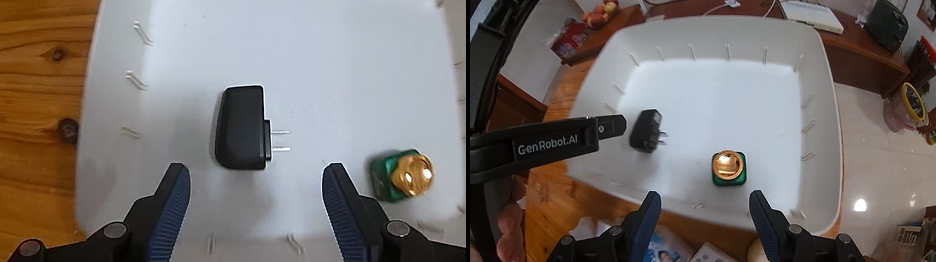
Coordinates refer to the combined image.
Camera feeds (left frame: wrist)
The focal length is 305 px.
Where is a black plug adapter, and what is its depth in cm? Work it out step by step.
Pixel: (241, 127)
Endpoints: (242, 86), (242, 170)
Apparent span = 170 - 86 = 84 px
Physical span ~ 5.8 cm
Distance from the camera = focal length * physical span / apparent span = 305 * 5.8 / 84 = 21.1 cm
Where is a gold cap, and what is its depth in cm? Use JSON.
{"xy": [403, 175], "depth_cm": 18.6}
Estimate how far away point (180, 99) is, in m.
0.223
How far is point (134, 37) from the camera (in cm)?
19.9
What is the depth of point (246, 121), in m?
0.203
